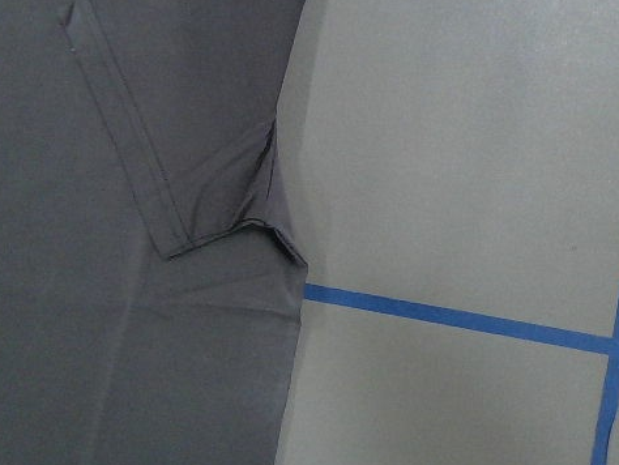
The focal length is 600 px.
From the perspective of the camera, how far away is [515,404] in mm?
352

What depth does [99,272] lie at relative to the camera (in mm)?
389

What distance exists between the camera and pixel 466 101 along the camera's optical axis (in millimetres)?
350

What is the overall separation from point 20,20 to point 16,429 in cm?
26.3

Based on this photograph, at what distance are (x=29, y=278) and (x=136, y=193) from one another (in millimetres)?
90

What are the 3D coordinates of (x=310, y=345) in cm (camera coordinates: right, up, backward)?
(0.1, -6.8, -37.1)

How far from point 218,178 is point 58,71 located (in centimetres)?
12.8

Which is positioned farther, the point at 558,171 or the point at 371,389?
the point at 371,389

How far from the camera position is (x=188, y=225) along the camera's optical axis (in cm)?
37.8

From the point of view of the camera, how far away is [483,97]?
349 mm

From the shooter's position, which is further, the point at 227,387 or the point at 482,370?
the point at 227,387

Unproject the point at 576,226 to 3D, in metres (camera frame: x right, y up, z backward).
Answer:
(0.154, 0.003, -0.343)

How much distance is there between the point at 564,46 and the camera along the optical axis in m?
0.34

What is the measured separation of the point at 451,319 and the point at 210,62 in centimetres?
21.5

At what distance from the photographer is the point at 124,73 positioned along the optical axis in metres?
0.38

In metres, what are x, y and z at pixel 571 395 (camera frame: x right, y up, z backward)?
(0.151, -0.094, -0.347)

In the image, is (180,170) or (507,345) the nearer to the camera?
(507,345)

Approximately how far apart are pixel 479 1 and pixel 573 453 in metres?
0.27

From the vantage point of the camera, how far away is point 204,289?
37.9 centimetres

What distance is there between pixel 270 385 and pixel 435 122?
0.617ft

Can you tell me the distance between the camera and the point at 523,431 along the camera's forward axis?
13.86 inches
